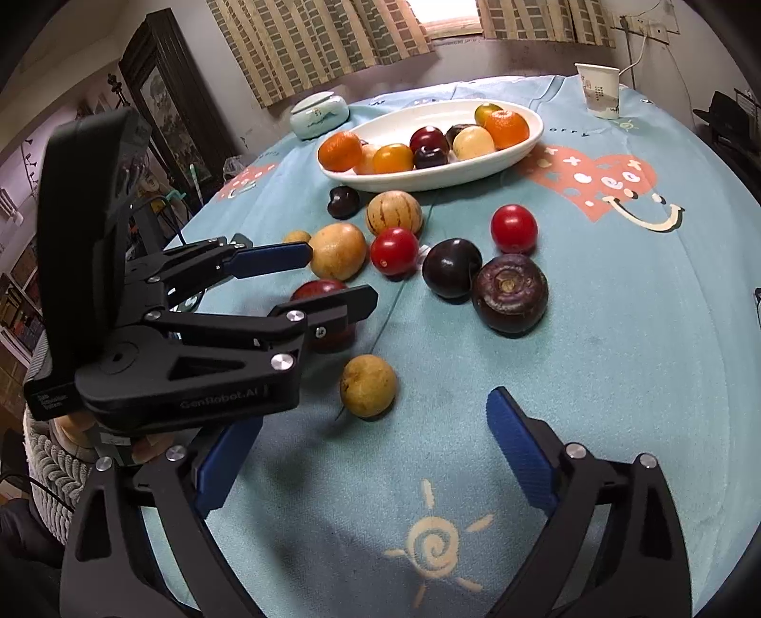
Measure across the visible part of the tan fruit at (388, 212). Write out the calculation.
Real size ~ 3.9 cm
Endpoints: (365, 214), (421, 211)
Apparent size = sqrt((421 - 365)**2 + (214 - 211)**2) = 56 px
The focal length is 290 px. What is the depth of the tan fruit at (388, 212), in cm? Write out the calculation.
Depth = focal length * real size / apparent size = 290 * 3.9 / 56 = 20.2 cm
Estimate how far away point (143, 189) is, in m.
1.783
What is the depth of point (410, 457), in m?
0.115
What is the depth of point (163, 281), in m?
0.115
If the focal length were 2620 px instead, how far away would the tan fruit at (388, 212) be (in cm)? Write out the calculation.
Depth = focal length * real size / apparent size = 2620 * 3.9 / 56 = 182.5 cm
